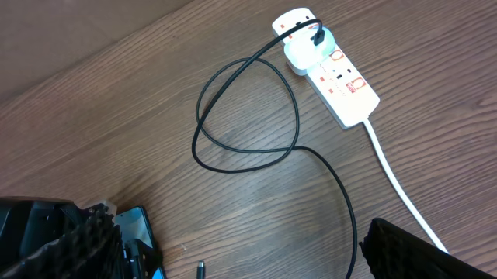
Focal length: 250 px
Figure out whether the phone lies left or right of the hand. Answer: Left.
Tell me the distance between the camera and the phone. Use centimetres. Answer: Roughly 40.5 cm.
